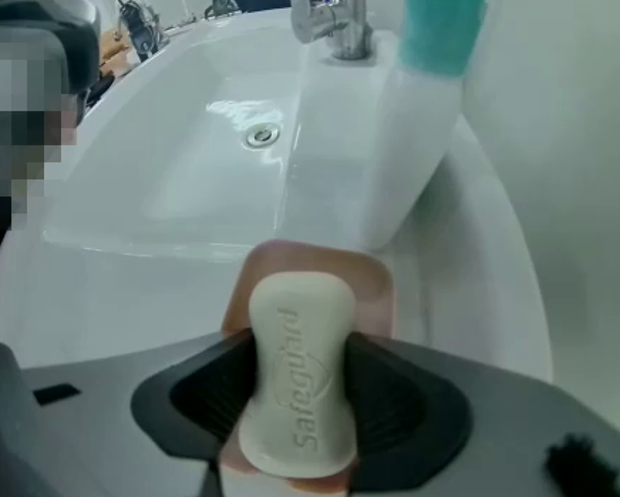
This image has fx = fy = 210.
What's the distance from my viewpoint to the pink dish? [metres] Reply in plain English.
The camera sees the pink dish at a depth of 0.101 m.
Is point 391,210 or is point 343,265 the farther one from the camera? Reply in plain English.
Seen from the camera, of point 391,210 and point 343,265 the further one is point 343,265.
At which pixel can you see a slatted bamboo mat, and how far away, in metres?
No slatted bamboo mat in view, so I can't say.
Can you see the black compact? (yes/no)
No
